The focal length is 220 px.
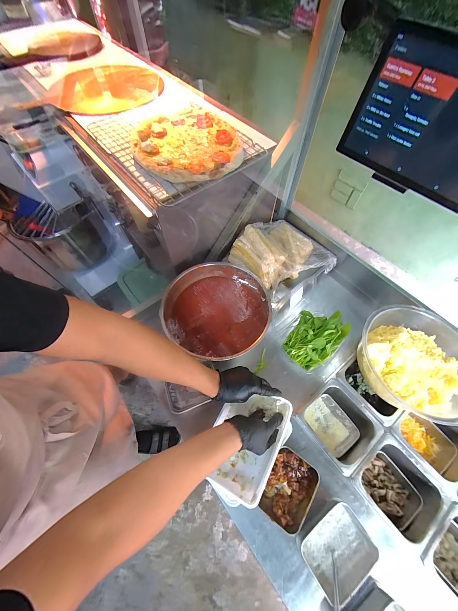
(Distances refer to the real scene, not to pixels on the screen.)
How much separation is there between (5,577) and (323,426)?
671mm

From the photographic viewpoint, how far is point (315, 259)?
0.777 m

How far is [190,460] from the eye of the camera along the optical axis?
0.396 m

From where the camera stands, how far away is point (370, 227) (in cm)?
173.1

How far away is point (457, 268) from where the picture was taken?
57.21 inches

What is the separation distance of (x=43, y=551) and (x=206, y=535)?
1180 millimetres

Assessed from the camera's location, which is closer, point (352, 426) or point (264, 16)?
point (352, 426)

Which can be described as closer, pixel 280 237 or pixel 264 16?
pixel 280 237

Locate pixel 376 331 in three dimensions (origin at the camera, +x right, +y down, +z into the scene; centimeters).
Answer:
(45.7, 8.1, 68.1)

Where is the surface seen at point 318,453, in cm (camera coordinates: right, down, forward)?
(22.4, 37.0, 54.9)

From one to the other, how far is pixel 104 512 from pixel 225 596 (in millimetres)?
1213

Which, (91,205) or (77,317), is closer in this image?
(77,317)

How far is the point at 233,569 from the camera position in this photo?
100.8 centimetres

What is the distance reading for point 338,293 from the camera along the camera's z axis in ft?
2.564

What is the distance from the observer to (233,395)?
502 mm

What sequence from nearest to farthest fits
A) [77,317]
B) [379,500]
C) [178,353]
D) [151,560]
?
[77,317] → [178,353] → [379,500] → [151,560]

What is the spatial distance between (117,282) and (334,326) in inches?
49.74

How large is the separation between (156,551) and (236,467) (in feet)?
3.258

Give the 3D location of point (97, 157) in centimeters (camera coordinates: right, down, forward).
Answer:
(-38.1, -42.7, 63.5)

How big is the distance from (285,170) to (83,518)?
908 millimetres

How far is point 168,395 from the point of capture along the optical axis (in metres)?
0.573

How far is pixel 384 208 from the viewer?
1.544 meters

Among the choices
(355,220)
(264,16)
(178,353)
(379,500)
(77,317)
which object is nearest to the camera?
(77,317)
